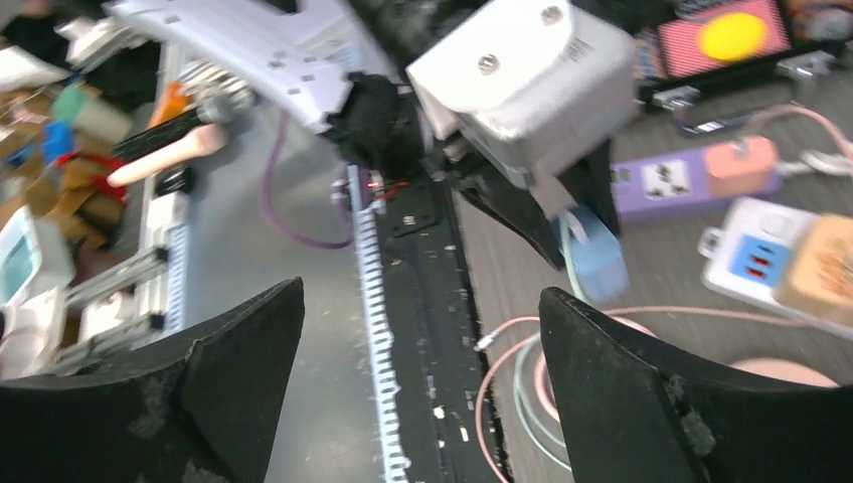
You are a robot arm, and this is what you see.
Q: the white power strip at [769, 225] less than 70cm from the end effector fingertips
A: Yes
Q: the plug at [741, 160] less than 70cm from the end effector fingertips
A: Yes
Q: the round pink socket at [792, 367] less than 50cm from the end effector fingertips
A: Yes
